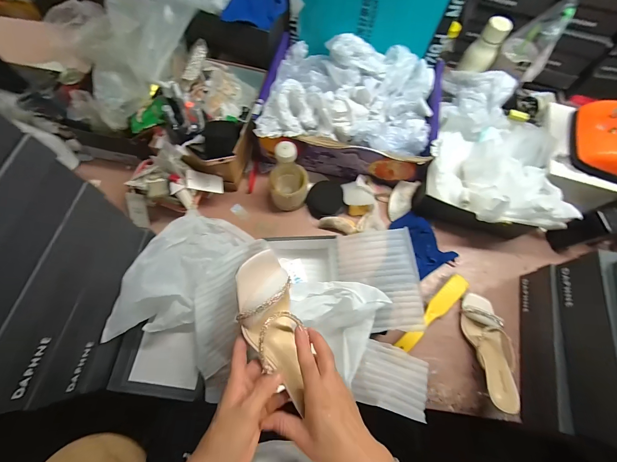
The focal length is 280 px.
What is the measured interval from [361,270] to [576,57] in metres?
0.814

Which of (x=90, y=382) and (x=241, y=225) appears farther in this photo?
(x=241, y=225)

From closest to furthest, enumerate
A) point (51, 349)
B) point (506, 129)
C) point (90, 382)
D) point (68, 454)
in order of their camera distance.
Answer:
1. point (51, 349)
2. point (90, 382)
3. point (68, 454)
4. point (506, 129)

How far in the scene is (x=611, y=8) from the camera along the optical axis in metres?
0.662

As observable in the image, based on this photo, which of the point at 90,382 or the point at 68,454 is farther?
the point at 68,454

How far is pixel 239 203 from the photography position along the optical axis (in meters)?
0.711

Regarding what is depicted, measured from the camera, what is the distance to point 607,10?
2.205 ft

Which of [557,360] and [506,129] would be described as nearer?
[557,360]

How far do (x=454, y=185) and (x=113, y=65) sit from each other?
800 mm

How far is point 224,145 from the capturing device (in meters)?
0.665

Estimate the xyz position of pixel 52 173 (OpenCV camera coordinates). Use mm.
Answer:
(-314, -71, 349)

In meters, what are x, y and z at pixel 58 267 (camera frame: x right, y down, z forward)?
(-0.339, 0.049, 0.385)

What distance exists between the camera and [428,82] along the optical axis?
65.9 centimetres

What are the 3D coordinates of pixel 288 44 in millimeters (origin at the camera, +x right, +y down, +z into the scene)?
(-52, -473, 723)

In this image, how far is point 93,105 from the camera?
0.617 meters

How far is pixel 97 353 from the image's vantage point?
19.13 inches

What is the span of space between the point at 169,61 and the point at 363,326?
69.9 centimetres

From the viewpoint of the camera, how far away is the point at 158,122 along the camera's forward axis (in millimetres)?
641

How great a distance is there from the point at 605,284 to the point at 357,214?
448 millimetres

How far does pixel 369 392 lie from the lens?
44.1 centimetres

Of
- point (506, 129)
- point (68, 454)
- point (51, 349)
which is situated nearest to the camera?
point (51, 349)

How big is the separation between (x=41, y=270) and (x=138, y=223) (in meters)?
0.333

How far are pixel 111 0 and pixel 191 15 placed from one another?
0.163 m
